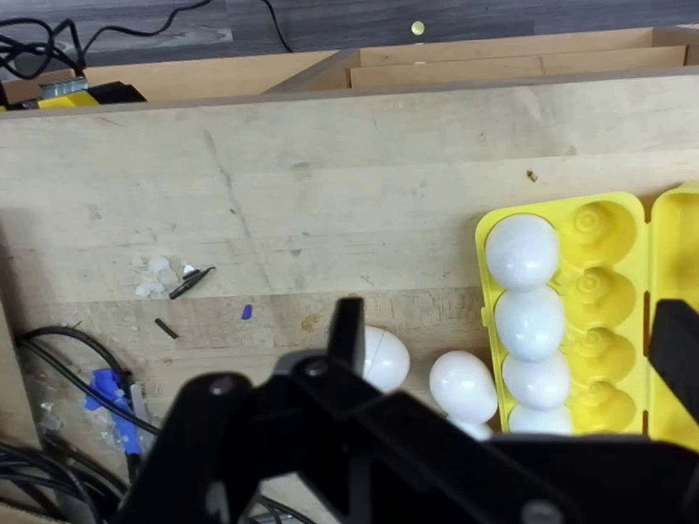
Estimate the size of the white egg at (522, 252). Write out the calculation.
Actual size ≈ 4.6 cm
Endpoints: (522, 214), (522, 290)
Size in the image = 290 - 214 = 76 px
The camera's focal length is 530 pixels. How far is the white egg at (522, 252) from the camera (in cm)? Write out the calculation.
Distance = focal length × actual size / size in the image = 530 × 4.6 / 76 = 32.1 cm
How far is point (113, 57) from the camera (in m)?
1.231
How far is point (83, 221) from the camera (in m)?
0.375
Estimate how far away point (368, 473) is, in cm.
9.6
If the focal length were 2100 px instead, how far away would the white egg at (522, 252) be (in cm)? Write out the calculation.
Distance = focal length × actual size / size in the image = 2100 × 4.6 / 76 = 127.1 cm
